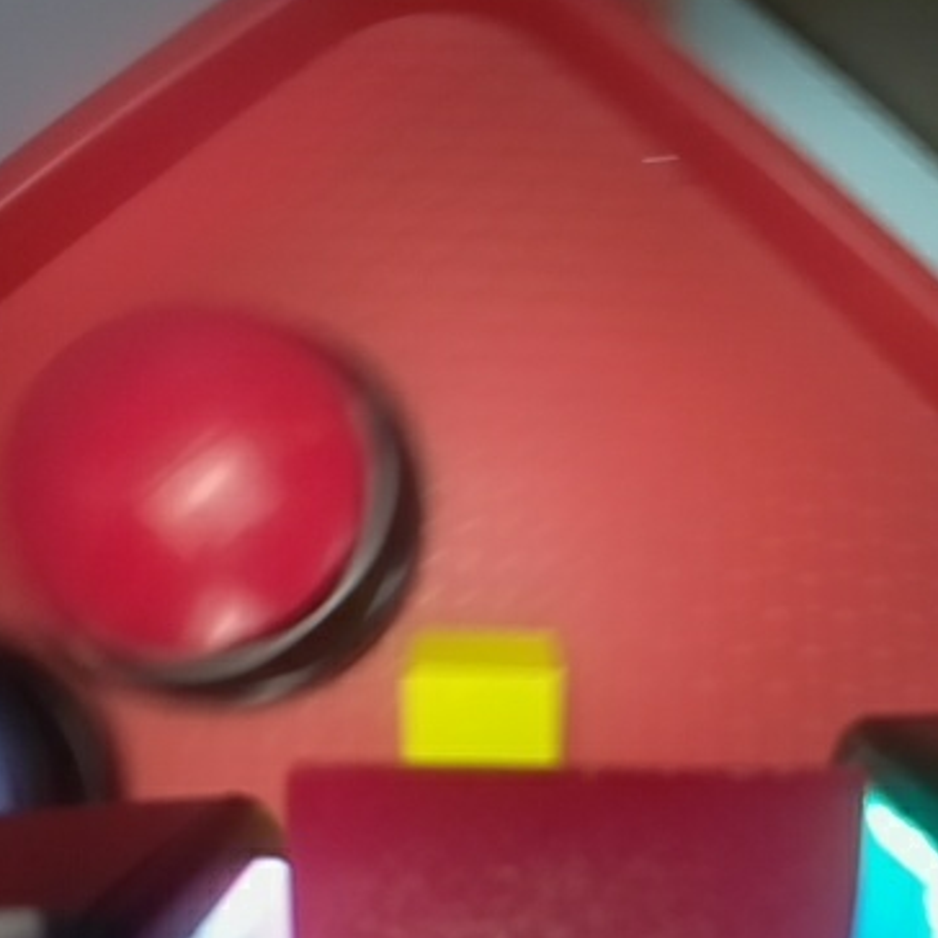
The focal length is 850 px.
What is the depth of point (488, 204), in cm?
21.3
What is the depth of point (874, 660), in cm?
19.8
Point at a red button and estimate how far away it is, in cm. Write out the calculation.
Position in the image: (184, 454)
Edges: (6, 485), (367, 485)
Apparent size = 367 - 6 = 361 px
Physical size ~ 6.8 cm
Depth = focal length * physical size / apparent size = 850 * 6.8 / 361 = 16.0 cm
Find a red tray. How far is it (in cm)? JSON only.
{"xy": [730, 449], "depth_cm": 20.5}
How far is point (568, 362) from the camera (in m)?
0.206
